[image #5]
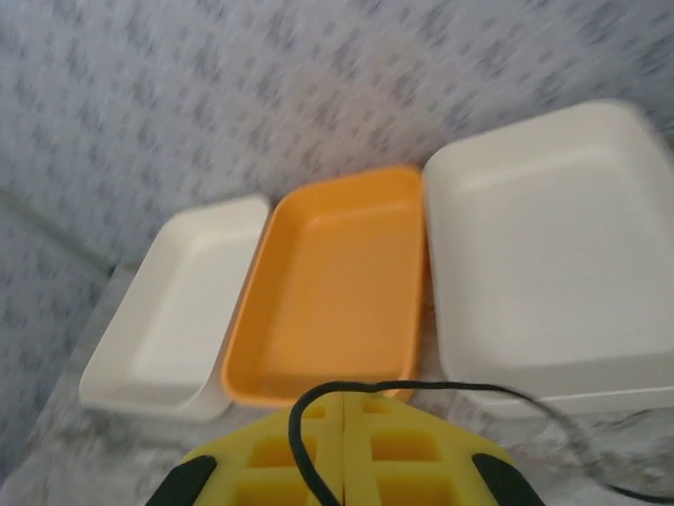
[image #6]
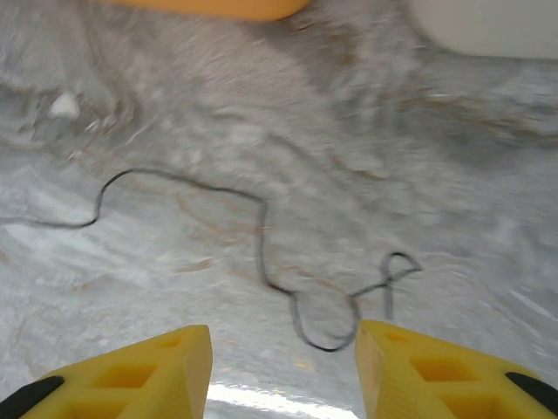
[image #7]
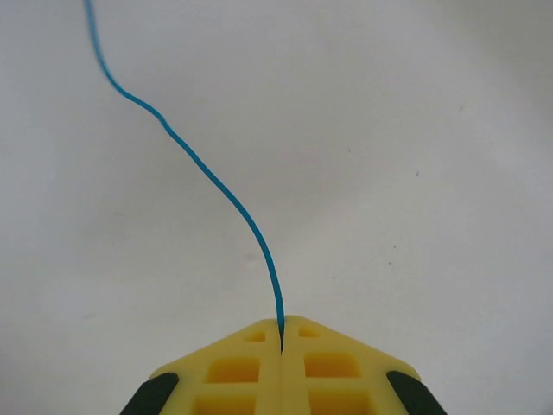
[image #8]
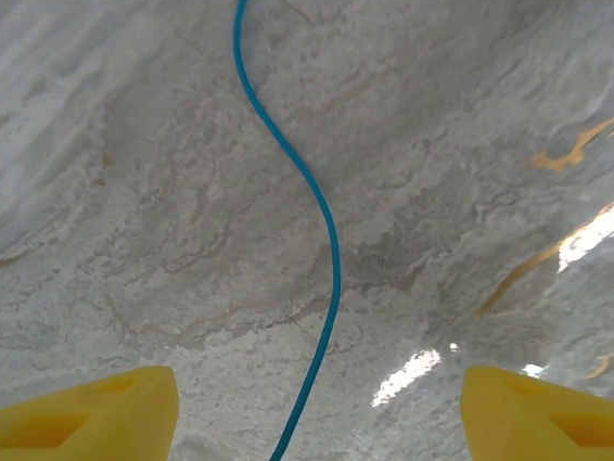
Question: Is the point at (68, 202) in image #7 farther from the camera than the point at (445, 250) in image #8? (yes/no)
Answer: yes

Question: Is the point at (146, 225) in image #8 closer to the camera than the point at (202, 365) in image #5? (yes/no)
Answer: yes

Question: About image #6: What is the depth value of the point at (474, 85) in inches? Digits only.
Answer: 8.3

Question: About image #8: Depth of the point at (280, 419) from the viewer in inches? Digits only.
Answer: 5.4

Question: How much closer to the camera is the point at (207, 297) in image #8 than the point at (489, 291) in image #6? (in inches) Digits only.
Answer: 2.6

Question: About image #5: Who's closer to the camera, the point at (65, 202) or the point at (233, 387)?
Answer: point at (233, 387)

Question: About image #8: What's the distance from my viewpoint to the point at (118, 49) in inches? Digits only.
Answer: 4.9

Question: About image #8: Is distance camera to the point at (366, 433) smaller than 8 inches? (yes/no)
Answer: yes

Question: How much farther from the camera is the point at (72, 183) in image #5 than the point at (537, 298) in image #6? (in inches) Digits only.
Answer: 21.9

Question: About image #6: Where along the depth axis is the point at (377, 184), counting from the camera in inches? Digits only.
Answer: 8.4

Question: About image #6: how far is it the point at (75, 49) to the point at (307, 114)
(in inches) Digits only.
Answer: 6.9

